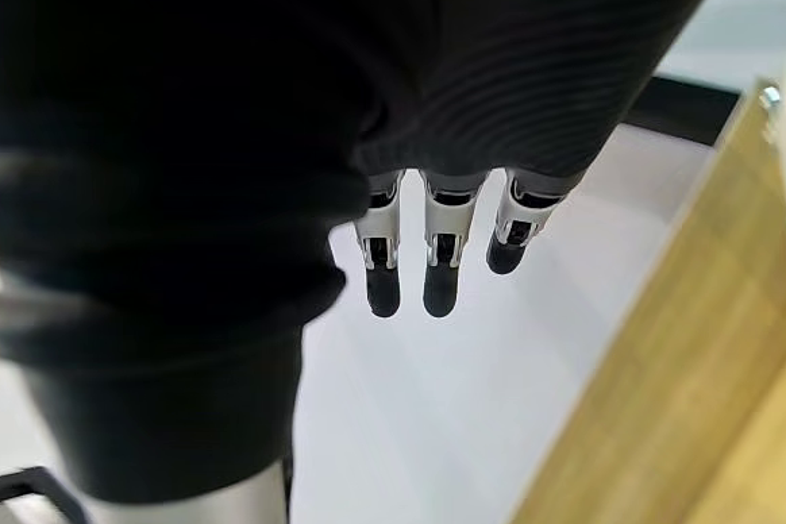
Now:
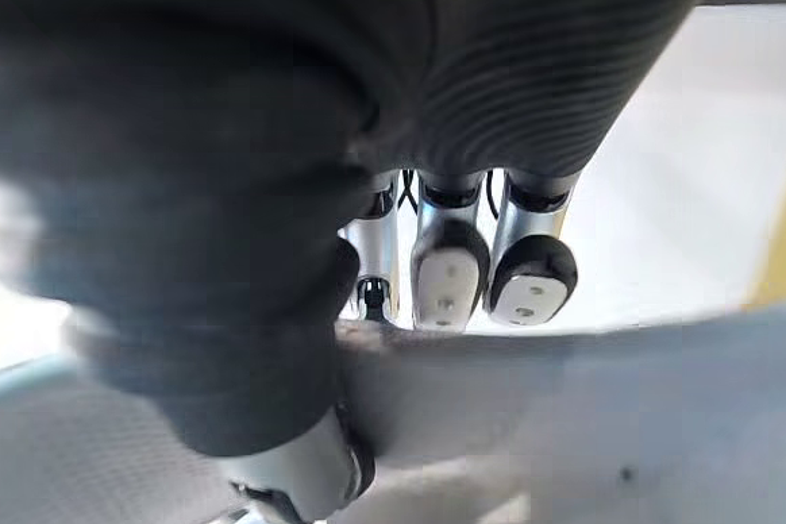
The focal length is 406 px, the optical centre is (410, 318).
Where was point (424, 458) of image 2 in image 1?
out of view
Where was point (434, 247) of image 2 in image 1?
moved
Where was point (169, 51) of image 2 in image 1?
on the gripper
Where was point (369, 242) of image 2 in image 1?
hidden
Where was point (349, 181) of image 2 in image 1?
on the gripper
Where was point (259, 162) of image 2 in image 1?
on the gripper
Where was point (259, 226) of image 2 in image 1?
on the gripper
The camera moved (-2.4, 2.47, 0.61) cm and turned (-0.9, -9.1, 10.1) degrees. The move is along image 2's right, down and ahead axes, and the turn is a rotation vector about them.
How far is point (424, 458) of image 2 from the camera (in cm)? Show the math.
Same point in image 1: out of view, so can't triangulate
Depth ~ 10.8 cm
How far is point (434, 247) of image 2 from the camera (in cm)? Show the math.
Same point in image 1: it moved, so can't triangulate
Depth ~ 10.5 cm
